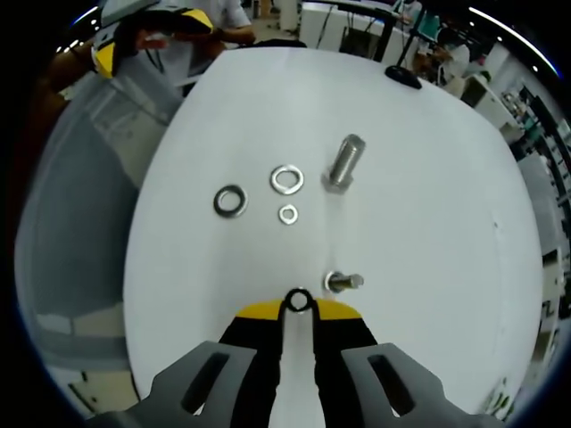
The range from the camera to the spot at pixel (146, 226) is 170 millimeters.
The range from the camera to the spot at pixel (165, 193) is 185 millimeters.
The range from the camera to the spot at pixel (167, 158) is 202 millimeters.
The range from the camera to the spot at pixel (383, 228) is 183 millimeters.
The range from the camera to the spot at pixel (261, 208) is 184 millimeters.
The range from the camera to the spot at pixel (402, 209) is 192 millimeters.
